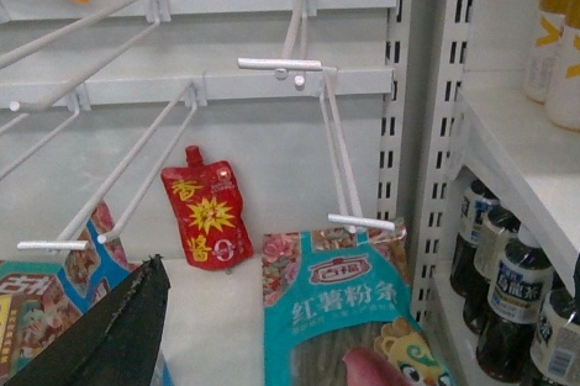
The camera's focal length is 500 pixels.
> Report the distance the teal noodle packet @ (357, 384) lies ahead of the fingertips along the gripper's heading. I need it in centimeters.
The teal noodle packet @ (357, 384) is 22.3 cm ahead.
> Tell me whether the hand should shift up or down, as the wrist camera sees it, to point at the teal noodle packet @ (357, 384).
Down.
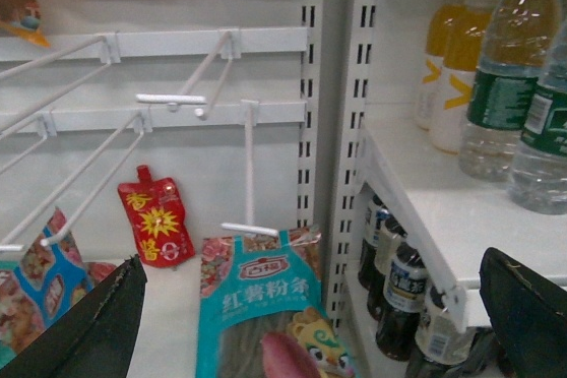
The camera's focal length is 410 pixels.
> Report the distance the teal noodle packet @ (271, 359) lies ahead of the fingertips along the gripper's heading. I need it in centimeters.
The teal noodle packet @ (271, 359) is 22.6 cm ahead.
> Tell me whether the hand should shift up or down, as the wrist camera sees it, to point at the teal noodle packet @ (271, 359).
Down.
